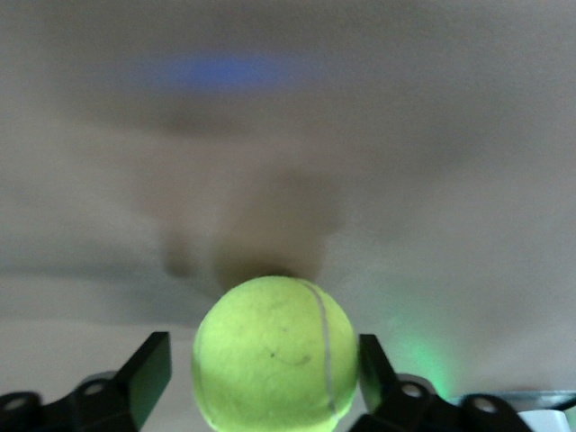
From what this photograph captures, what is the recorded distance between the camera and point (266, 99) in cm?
9.8

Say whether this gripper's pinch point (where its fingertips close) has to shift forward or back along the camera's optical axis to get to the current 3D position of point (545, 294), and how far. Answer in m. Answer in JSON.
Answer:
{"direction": "forward", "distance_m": 0.027}

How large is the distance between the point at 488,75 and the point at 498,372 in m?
0.25

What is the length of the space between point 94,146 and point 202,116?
0.109ft

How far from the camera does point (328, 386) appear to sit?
0.386 feet

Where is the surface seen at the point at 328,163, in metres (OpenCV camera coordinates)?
(0.013, -0.018, 0.115)

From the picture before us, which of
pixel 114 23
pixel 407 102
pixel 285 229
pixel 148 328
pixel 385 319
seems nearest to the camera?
pixel 114 23

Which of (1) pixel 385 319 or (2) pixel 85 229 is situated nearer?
(2) pixel 85 229

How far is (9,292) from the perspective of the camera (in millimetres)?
139

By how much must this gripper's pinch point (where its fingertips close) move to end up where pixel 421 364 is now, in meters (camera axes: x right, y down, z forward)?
(0.101, 0.041, 0.073)

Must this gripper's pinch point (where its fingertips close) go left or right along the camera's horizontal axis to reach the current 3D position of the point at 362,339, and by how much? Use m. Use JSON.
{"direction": "right", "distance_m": 0.040}

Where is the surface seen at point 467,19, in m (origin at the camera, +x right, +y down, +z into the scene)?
(0.046, -0.052, 0.090)

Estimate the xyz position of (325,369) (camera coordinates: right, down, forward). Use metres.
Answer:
(0.012, 0.052, 0.118)

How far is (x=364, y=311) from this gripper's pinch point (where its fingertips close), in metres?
0.05

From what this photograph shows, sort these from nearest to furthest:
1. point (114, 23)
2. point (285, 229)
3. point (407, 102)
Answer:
1. point (114, 23)
2. point (407, 102)
3. point (285, 229)

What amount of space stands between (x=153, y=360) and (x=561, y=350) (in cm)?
27.5

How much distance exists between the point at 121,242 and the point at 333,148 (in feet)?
0.28

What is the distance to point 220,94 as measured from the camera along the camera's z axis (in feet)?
0.31

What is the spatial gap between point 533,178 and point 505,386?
23.7 cm

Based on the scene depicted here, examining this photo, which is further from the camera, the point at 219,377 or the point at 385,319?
the point at 385,319

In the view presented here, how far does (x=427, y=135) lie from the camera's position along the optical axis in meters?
0.11

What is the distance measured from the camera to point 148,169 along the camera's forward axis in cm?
10.8

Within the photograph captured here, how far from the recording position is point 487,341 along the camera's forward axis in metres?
0.22

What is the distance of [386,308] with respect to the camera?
181 millimetres

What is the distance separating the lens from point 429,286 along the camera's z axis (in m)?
0.17

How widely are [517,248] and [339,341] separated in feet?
0.33
